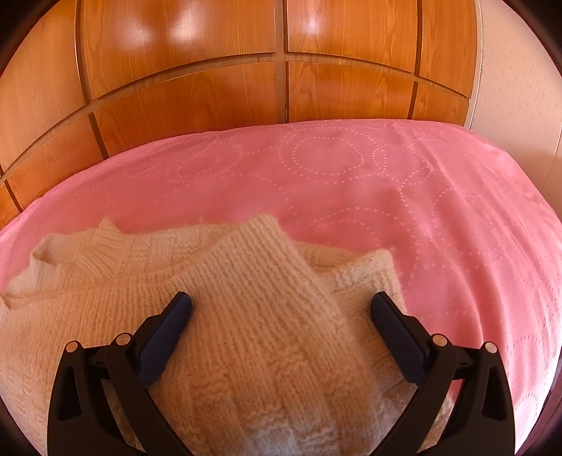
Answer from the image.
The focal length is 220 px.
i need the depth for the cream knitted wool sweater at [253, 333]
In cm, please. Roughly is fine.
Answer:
approximately 9 cm
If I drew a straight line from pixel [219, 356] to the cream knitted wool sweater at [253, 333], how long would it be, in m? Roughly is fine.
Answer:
approximately 0.02 m
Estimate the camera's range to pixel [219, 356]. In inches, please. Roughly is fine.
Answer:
approximately 3 in
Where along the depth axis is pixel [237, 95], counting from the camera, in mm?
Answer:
approximately 315 mm
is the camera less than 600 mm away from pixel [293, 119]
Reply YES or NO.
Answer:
YES
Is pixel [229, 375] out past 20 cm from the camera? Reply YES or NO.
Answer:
NO
